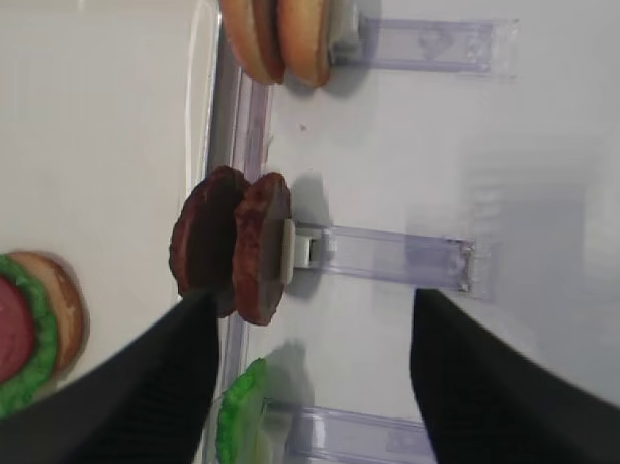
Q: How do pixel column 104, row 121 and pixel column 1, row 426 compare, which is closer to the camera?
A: pixel column 1, row 426
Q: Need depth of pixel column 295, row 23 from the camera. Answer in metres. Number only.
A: 0.258
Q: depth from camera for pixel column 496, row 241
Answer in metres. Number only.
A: 0.325
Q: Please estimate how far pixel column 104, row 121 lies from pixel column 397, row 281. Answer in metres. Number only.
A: 0.242
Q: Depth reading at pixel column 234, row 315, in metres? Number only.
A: 0.356
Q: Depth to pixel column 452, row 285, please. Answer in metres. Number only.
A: 0.330
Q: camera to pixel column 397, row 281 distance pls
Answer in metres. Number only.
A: 0.336
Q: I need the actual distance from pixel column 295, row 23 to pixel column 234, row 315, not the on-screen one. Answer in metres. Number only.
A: 0.202
